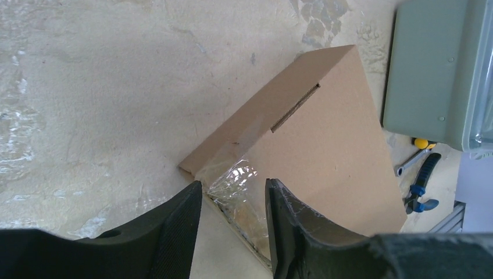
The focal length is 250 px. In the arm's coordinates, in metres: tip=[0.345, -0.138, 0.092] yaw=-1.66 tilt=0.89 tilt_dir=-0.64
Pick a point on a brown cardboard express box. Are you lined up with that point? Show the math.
Brown cardboard express box: at (302, 136)
Spot straight below the gripper: (222, 176)
Error right in the picture ≈ 0.071 m
Error up in the picture ≈ 0.022 m
Picture right, in the arm's axes = (cos(yaw), sin(yaw)) = (cos(-1.66), sin(-1.66)) = (-0.089, -0.996)
Picture up, in the arm's axes = (-sin(yaw), cos(yaw)) = (0.996, -0.089)
Move = error right * picture right + error up * picture up = 0.071 * (-0.089, -0.996) + 0.022 * (0.996, -0.089) = (0.016, -0.073) m
Target = tip + move = (0.345, -0.138) + (0.016, -0.073) = (0.361, -0.211) m
Length of the move = sqrt(0.016^2 + (-0.073)^2) = 0.075 m
Lined up (within 0.02 m)? 0.075 >= 0.02, so no
